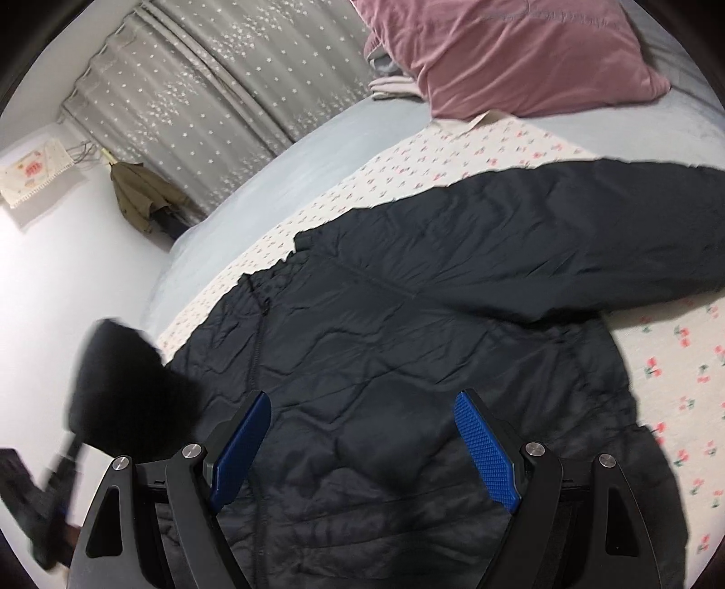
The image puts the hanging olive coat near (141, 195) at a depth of 1.49 metres.
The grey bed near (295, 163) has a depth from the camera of 0.82 metres.
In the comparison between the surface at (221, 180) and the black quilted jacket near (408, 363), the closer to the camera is the black quilted jacket near (408, 363).
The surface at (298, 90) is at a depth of 1.56 metres.
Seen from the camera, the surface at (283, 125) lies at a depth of 1.74 metres.
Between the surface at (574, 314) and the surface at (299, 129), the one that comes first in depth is the surface at (574, 314).
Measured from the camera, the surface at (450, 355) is 0.18 metres away.
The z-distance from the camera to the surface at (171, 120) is 1.37 metres.
